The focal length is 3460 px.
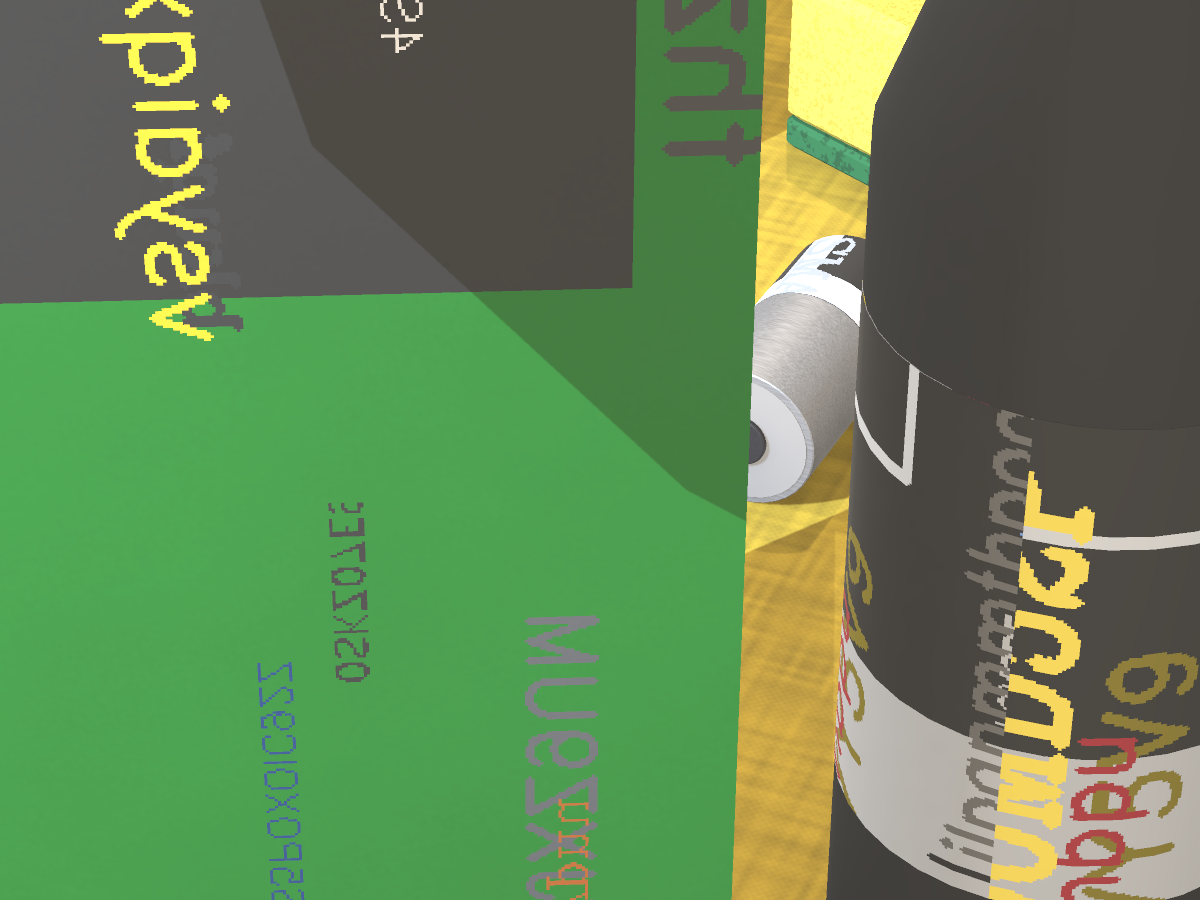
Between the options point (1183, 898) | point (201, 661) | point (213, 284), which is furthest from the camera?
point (1183, 898)

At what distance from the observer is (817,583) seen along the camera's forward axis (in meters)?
0.57

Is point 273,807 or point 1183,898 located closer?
point 273,807

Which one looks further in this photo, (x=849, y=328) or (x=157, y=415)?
(x=849, y=328)

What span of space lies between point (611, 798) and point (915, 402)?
71mm

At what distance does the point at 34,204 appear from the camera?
330mm

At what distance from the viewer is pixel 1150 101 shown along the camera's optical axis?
38.8 centimetres

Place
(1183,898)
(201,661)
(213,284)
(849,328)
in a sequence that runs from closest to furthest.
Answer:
(213,284) < (201,661) < (1183,898) < (849,328)

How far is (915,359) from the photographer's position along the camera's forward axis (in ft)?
1.36

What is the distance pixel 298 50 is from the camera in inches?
12.68

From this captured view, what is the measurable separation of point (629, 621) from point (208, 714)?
4.6 centimetres

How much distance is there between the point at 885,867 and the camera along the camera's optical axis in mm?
460

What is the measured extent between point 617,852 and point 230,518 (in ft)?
0.20

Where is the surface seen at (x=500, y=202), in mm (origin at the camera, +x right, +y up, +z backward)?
(-10, 24, -333)

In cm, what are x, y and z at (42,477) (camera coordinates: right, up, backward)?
(-5.6, -0.3, -34.7)

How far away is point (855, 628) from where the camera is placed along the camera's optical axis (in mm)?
450

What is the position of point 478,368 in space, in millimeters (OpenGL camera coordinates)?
(-12, 8, -343)

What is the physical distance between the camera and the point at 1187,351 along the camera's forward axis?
40.0cm

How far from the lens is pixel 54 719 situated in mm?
365

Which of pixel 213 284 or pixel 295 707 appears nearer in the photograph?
pixel 213 284

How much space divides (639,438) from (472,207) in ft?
0.10

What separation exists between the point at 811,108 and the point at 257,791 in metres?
0.34

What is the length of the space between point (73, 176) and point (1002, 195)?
11.7 centimetres
